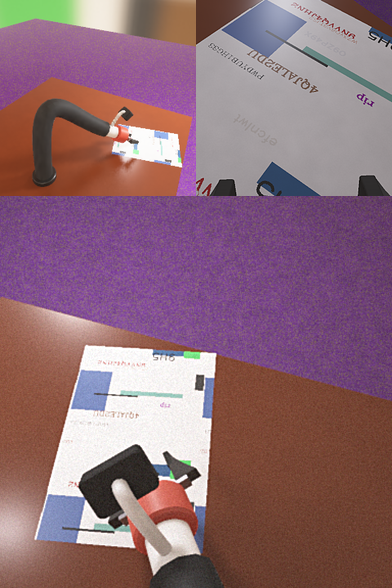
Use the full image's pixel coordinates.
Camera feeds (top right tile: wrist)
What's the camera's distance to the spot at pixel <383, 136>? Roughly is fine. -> about 0.20 metres
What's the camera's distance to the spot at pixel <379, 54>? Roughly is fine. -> about 0.25 metres
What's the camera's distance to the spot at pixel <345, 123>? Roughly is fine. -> about 0.20 metres
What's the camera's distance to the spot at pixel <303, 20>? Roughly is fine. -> about 0.26 metres
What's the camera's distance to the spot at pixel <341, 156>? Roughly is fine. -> about 0.18 metres
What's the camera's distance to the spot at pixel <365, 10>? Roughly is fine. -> about 0.30 metres
